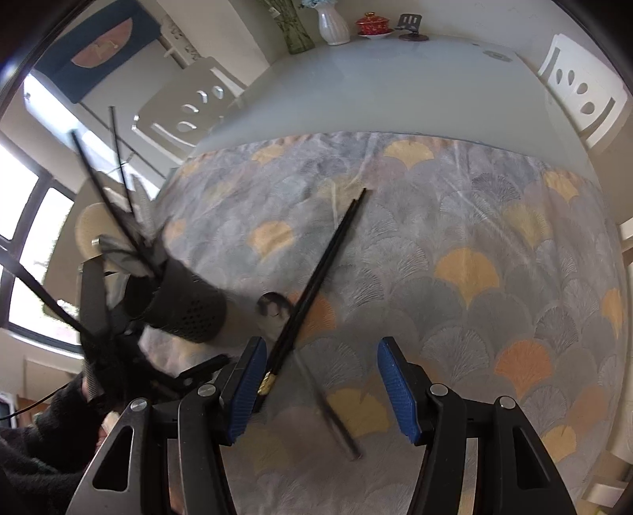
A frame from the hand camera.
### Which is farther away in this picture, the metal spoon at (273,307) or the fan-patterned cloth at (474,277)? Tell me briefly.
the metal spoon

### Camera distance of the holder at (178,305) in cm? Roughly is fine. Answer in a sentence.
The depth is 18 centimetres.

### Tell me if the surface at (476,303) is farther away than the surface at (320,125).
No

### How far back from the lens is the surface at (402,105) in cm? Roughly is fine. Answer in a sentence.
That's 28 centimetres.

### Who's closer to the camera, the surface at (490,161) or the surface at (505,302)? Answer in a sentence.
That would be the surface at (505,302).

